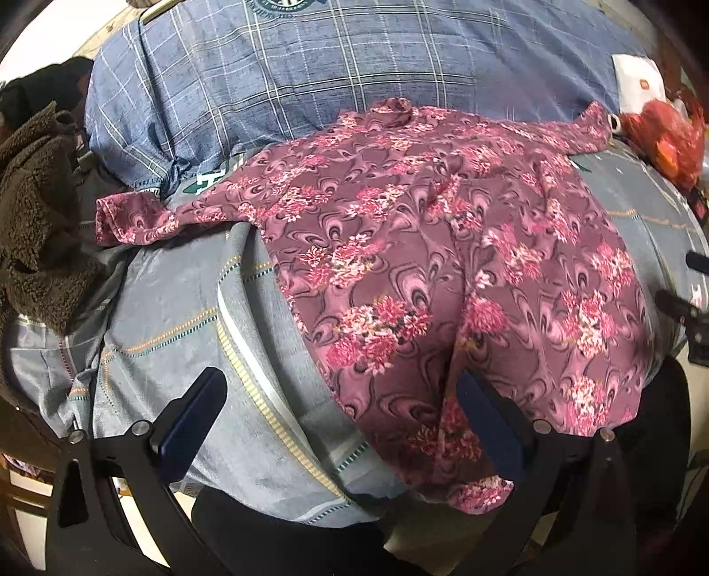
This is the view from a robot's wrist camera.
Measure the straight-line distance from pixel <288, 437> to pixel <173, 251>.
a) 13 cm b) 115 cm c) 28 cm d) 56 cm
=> c
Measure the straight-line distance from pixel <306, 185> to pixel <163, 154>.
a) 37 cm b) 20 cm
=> a
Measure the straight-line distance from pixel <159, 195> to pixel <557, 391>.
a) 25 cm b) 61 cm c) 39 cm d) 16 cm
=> b
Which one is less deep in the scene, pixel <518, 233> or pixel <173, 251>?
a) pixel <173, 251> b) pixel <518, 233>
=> b
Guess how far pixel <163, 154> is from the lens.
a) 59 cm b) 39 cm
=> b
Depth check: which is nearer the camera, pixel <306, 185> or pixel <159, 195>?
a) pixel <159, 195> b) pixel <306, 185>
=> b
